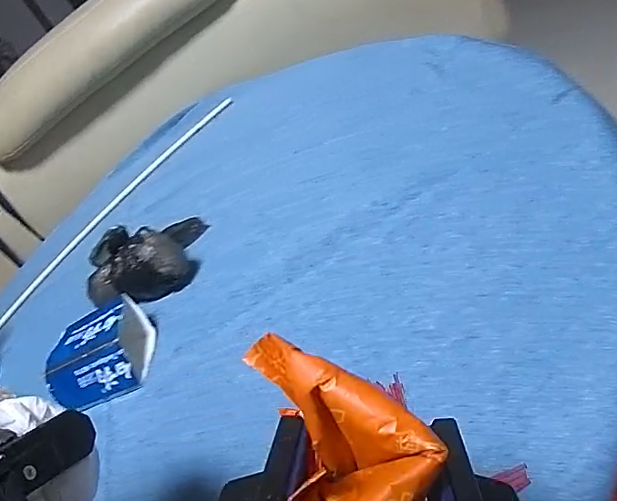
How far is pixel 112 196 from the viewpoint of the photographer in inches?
31.12

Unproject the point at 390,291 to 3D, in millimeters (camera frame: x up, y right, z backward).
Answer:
(-24, 49, -330)

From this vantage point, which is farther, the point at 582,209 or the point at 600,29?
the point at 600,29

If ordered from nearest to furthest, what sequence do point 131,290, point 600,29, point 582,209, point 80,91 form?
point 582,209
point 131,290
point 80,91
point 600,29

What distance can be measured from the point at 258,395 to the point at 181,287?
17.4cm

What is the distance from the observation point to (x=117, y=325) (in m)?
0.407

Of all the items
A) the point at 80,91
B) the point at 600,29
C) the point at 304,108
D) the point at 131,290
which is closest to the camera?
the point at 131,290

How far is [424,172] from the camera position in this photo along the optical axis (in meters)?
0.403

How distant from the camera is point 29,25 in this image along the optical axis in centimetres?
412.0

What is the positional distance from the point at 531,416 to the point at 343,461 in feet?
0.506

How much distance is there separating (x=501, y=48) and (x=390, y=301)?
1.031ft

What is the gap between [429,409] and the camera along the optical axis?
10.01 inches

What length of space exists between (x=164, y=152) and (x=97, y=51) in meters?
0.202

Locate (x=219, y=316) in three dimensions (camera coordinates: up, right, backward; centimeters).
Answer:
(-4.8, -6.6, -41.0)

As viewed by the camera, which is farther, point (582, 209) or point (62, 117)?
point (62, 117)

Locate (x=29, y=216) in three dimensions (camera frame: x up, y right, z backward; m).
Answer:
(0.066, -0.504, -0.923)

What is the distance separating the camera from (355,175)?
45.4 centimetres

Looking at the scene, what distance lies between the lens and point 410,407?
0.857 ft

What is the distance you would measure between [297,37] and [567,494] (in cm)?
79.1

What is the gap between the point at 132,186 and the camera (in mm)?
763

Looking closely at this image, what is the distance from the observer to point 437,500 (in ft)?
0.312

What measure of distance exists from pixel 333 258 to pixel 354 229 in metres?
0.029

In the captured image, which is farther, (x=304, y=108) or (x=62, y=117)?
(x=62, y=117)
